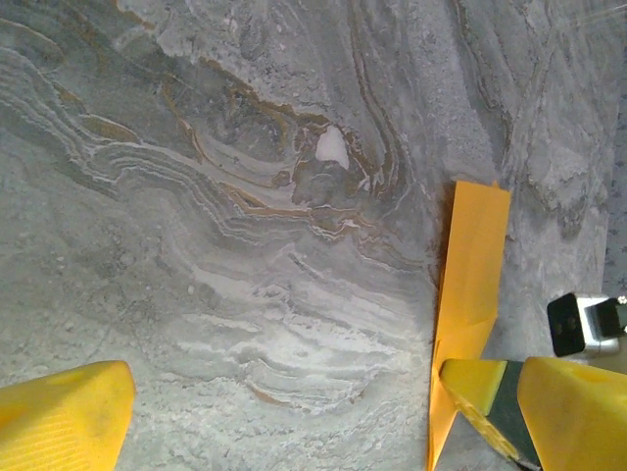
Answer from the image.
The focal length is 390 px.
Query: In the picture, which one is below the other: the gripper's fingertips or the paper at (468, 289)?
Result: The gripper's fingertips
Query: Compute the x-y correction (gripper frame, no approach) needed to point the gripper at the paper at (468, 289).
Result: Right: 0.103 meters, then down: 0.080 meters
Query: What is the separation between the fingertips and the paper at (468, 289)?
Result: About 0.207 meters
